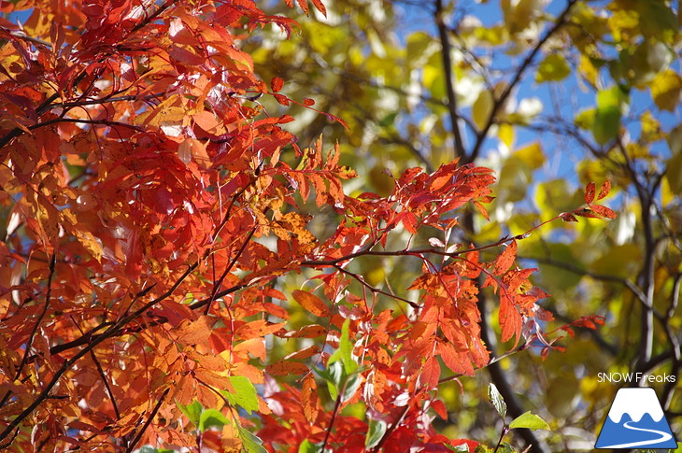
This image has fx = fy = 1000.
the red leaf at (x=509, y=319)/the yellow leaf at (x=482, y=108) closer to camera = The red leaf.
the thin twig at (x=376, y=289) distance from lens = 0.90 meters.
the green leaf at (x=608, y=114) camera range = 1.56 meters.
shallower of pixel (x=590, y=27) and pixel (x=439, y=350) = Pixel (x=439, y=350).
